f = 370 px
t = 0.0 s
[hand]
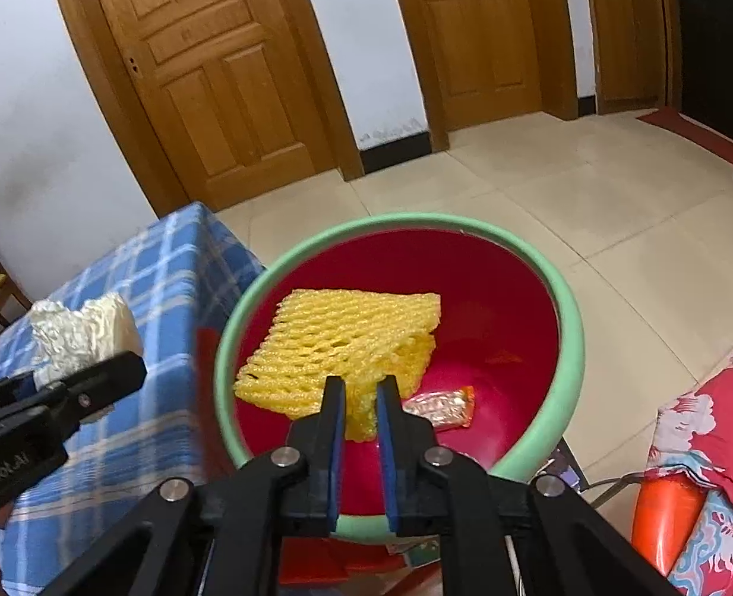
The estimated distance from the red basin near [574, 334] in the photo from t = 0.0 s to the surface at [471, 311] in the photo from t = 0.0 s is 16.9 centimetres.
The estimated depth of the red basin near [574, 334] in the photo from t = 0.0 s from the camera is 16.7 centimetres.
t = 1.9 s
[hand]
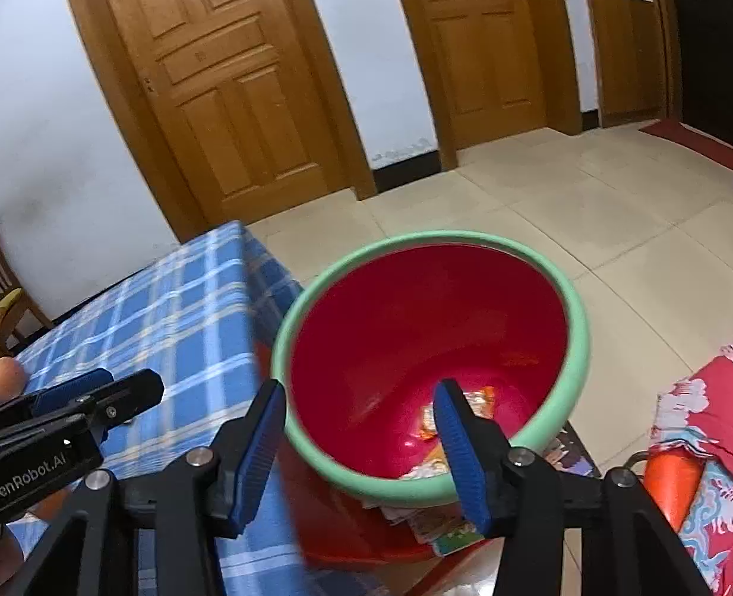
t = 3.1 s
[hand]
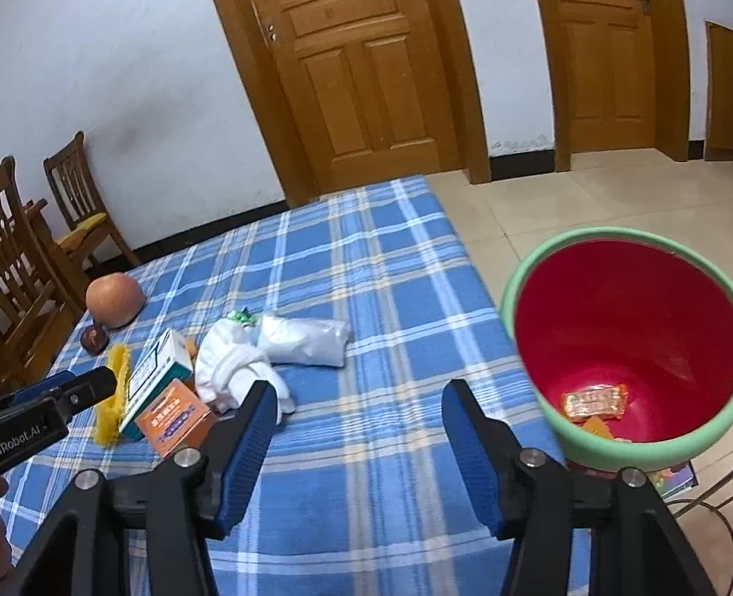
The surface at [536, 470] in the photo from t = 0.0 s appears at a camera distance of 14.2 centimetres.
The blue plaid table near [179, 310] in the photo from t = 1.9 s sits 34.3 centimetres from the camera.
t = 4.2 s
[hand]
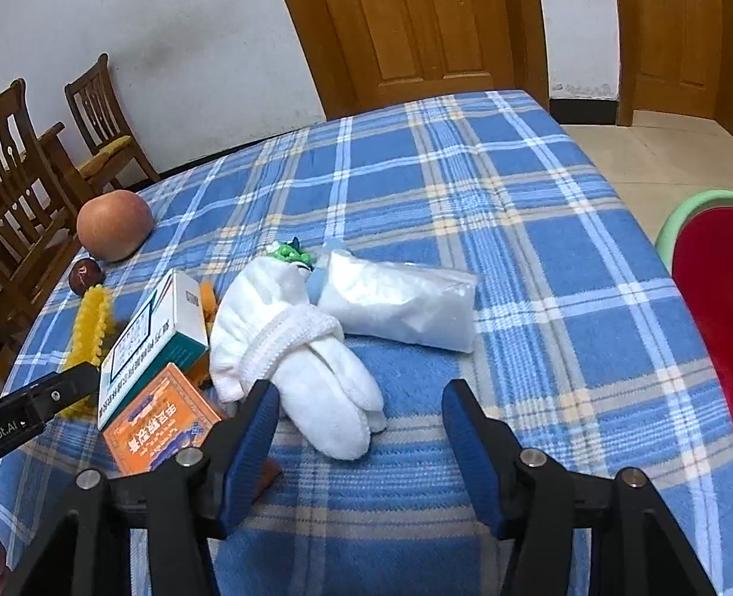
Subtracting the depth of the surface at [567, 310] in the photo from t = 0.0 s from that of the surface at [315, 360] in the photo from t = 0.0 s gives -2.6 centimetres.
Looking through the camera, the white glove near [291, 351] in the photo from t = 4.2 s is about 12.5 centimetres away.
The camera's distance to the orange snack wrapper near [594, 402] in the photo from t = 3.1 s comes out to 40.8 centimetres.
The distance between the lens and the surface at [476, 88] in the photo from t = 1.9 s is 169.7 centimetres.
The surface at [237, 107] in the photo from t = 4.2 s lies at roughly 145.8 centimetres from the camera.
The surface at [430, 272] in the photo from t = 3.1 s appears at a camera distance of 30.9 centimetres.
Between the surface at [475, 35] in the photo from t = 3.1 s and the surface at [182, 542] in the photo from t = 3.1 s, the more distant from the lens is the surface at [475, 35] in the photo from t = 3.1 s.
